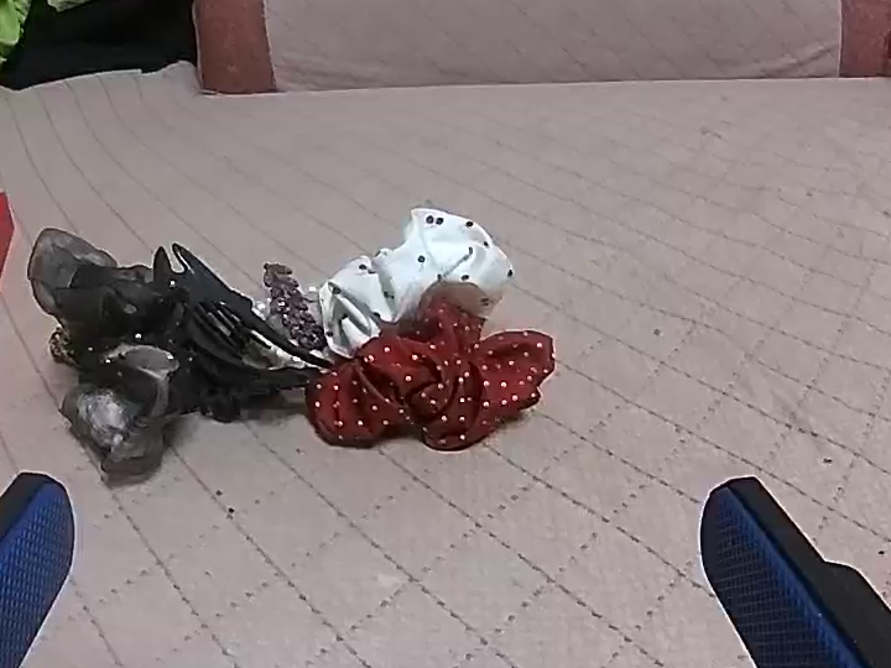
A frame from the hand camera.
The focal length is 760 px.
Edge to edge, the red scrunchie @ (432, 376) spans 56 mm.
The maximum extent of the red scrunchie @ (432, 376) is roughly 84 mm.
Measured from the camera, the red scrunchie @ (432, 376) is 292 mm away.
